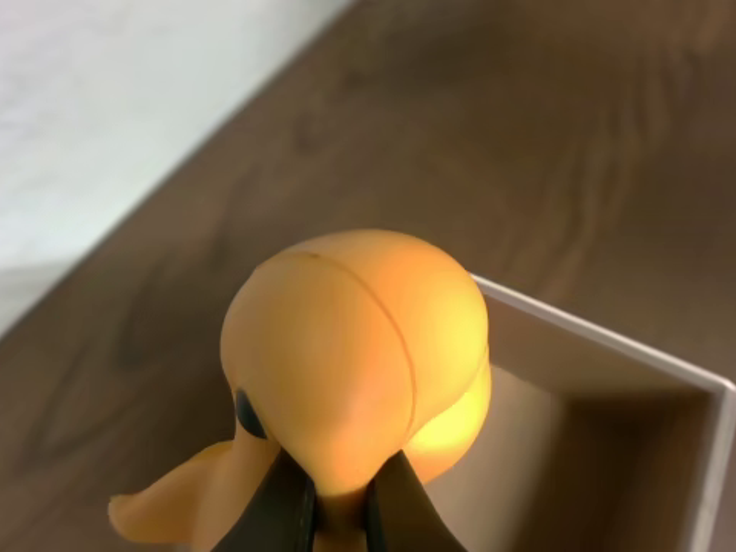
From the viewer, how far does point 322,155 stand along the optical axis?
45.5 cm

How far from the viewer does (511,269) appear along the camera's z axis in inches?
15.23

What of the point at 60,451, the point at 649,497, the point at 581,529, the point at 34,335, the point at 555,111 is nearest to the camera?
the point at 649,497

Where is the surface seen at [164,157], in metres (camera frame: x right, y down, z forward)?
(-0.186, -0.109, 0.443)

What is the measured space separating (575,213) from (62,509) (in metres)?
0.432

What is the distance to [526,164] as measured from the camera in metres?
0.435

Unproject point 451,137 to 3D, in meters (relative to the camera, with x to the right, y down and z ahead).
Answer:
(0.075, -0.126, 0.457)

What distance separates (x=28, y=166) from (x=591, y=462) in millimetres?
426

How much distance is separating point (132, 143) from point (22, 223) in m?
0.108

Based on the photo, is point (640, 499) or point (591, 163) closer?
point (640, 499)

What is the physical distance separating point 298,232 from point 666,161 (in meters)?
0.311

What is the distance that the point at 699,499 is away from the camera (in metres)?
0.213

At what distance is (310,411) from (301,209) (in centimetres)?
36.2

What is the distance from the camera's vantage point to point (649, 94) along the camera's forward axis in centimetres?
46.7

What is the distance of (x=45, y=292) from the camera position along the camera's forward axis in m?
0.398

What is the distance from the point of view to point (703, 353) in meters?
0.347

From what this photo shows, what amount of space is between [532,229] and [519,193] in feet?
0.118

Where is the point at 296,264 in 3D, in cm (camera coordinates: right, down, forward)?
(-1.3, -0.2, 9.1)

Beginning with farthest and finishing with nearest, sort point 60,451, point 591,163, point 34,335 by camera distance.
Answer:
point 591,163, point 34,335, point 60,451

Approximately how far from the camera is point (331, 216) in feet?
1.379

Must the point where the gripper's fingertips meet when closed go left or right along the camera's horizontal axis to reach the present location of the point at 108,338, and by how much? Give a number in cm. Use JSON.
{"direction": "left", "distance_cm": 19.6}

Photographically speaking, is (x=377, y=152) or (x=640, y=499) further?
(x=377, y=152)

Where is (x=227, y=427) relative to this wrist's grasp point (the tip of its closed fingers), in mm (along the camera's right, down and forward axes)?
(-90, 71, 243)

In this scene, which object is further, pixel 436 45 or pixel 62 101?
pixel 436 45

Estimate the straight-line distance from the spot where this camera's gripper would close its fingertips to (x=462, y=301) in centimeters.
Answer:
3.9

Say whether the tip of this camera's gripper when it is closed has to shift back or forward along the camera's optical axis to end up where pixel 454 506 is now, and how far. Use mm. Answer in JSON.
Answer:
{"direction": "forward", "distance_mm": 212}

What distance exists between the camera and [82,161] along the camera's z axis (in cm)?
37.1
